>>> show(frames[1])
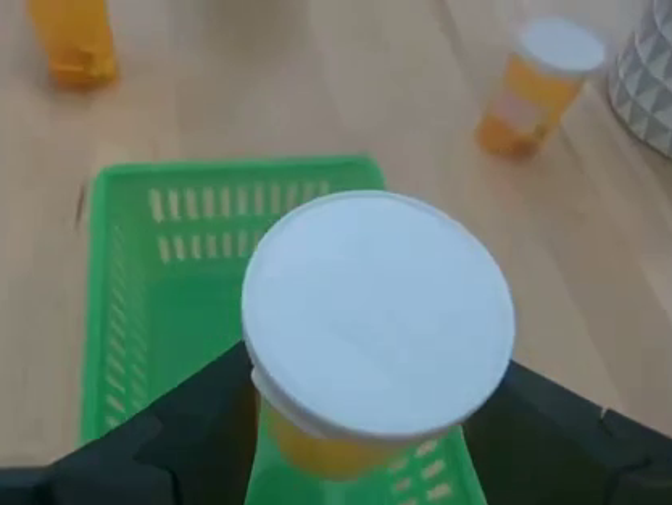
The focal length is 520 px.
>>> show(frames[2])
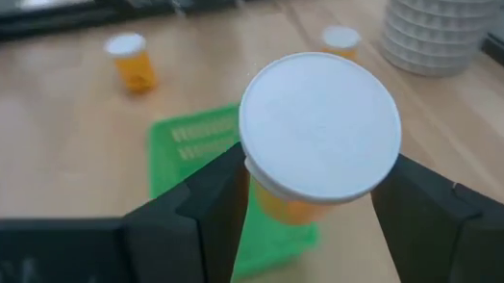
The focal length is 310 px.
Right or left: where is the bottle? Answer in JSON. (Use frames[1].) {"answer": "right"}
